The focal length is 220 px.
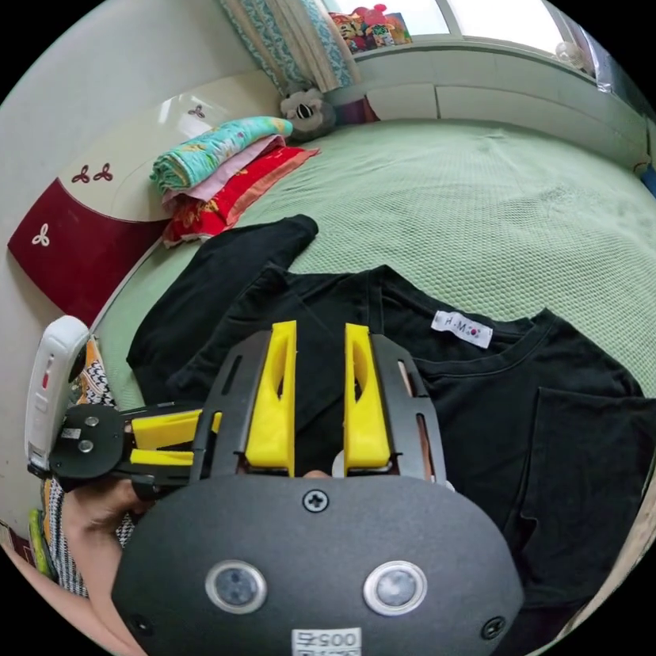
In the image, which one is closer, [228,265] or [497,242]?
[497,242]

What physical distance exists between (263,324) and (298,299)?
0.174ft

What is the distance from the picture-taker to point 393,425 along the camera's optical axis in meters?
0.07

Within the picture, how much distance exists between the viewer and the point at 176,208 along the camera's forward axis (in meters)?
0.66

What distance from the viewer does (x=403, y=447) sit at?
0.06m

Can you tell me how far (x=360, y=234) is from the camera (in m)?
0.32

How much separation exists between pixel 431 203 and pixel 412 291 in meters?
0.20

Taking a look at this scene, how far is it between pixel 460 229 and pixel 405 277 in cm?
12.5

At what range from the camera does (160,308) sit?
1.156 ft

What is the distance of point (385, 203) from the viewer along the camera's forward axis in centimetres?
35.3

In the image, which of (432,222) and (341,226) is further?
(341,226)

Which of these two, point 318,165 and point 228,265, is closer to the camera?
point 228,265

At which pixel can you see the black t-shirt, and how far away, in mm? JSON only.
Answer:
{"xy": [496, 407], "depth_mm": 145}

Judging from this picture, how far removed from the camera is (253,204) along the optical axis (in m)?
0.63

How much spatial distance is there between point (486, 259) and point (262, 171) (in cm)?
75.2

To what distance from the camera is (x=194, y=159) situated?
0.49m

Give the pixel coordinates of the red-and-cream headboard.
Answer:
(76, 249)

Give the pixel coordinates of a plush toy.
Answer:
(306,113)

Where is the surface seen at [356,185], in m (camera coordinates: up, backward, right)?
(0.315, -0.436, 0.063)

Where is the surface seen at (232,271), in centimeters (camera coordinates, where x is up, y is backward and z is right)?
(8.8, -32.0, -14.7)

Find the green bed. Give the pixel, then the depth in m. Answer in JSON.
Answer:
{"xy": [496, 218], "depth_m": 0.253}
